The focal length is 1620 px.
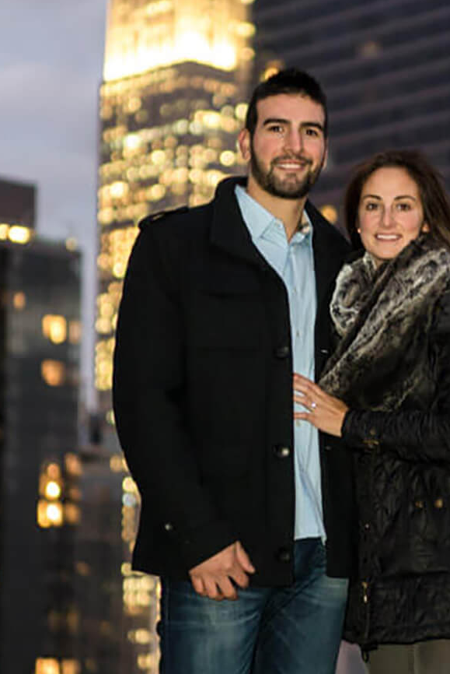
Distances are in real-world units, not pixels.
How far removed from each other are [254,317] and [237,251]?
0.70 ft

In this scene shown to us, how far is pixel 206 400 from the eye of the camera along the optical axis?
16.3 ft

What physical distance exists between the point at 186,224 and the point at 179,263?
0.16m

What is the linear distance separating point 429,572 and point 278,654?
0.53 m

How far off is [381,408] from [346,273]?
0.46 m

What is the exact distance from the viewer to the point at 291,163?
5.17 meters

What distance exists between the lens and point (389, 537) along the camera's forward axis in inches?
197

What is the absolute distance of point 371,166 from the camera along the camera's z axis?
535 centimetres

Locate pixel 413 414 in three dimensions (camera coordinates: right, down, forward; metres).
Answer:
(0.58, 0.24, 4.96)

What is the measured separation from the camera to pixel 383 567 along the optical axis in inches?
197

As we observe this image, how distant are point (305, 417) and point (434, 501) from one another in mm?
474

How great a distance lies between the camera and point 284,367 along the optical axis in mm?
5028

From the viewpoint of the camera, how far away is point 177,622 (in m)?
4.89

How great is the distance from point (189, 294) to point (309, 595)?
100cm

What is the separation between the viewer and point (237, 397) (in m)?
4.97

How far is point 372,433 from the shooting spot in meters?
4.94

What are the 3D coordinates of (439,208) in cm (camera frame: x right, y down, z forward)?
(70, -42, 529)

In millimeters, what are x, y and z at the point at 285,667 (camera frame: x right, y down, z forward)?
(186, 1010, 4992)
